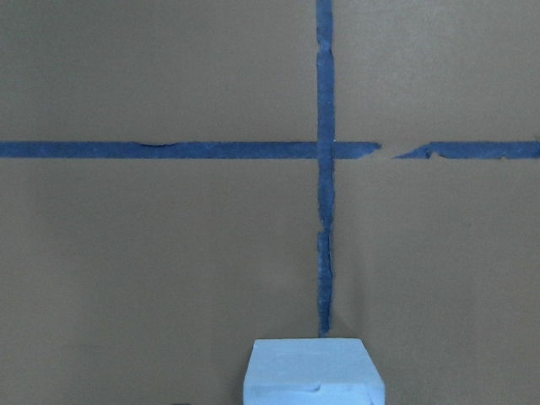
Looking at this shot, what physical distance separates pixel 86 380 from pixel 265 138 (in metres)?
0.174

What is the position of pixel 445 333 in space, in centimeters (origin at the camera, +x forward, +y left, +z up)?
(22.1, -9.9, -7.5)

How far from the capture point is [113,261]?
227mm

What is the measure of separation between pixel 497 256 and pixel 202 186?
173 millimetres

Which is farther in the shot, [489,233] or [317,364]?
[489,233]

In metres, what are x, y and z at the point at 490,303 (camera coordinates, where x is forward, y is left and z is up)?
(0.221, -0.124, -0.058)

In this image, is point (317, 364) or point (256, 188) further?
point (256, 188)

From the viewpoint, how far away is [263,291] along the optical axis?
0.224 meters

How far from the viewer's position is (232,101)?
22.9 cm

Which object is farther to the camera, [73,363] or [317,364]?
[73,363]

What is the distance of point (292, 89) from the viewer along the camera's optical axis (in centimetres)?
22.8

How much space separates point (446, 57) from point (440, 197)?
0.081m

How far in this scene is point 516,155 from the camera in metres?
0.223

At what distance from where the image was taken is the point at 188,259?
0.226 meters

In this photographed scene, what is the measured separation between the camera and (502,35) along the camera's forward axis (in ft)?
0.742

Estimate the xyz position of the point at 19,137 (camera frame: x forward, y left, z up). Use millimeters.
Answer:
(230, 149, 37)

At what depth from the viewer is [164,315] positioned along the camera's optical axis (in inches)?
8.86

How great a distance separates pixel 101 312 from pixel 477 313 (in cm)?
21.5

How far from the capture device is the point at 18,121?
23.1 cm

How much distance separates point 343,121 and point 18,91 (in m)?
0.194

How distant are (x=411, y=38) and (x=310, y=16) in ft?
0.197
